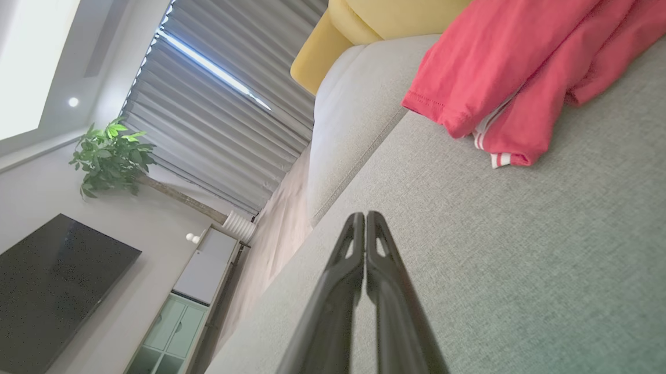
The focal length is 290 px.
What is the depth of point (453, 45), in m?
0.26
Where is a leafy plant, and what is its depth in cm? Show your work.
Position in the image: (108, 154)
Opposite edges: (109, 123), (114, 189)
Size in pixels = √((114 − 109)² + (189 − 123)²) = 66 px
Physical size ≈ 66.9 cm
Distance = focal length × physical size / size in pixels = 290 × 66.9 / 66 = 294.0 cm
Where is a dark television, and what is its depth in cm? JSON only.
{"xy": [47, 291], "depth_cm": 186.0}
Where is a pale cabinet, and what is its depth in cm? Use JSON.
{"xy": [176, 326], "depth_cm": 201.1}
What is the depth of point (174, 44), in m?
3.09
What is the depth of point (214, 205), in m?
3.74
